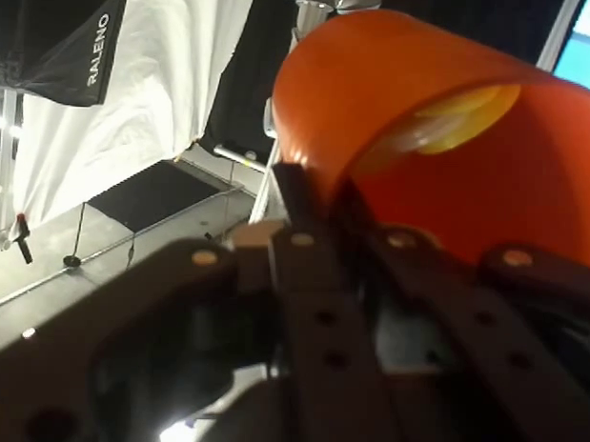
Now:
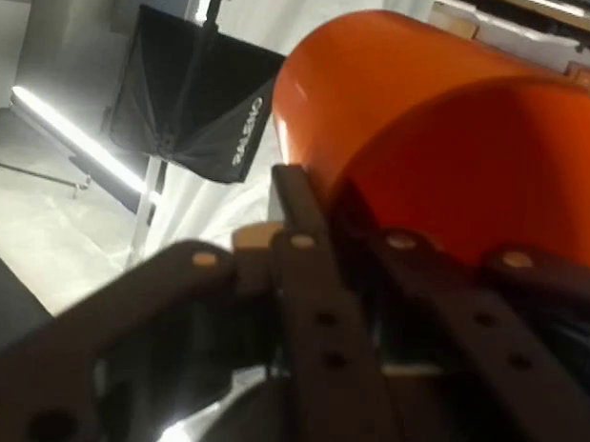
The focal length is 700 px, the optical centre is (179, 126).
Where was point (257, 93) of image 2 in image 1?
[102, 10]
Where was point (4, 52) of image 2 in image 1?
out of view
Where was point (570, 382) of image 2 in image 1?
on the gripper
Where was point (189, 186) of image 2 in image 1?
[50, 115]
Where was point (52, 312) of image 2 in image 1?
out of view
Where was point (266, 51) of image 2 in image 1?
out of view
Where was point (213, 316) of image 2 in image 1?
on the gripper
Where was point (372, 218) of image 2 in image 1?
on the gripper
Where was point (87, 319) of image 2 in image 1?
on the gripper
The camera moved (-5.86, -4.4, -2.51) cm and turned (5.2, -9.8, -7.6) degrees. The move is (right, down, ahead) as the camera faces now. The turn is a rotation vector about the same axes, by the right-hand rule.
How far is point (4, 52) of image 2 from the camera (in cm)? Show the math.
Same point in image 1: out of view, so can't triangulate
Estimated depth ≈ 647.2 cm
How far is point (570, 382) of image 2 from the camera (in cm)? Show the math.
Same point in image 1: it moves with the camera, so can't triangulate
Estimated depth ≈ 8.3 cm
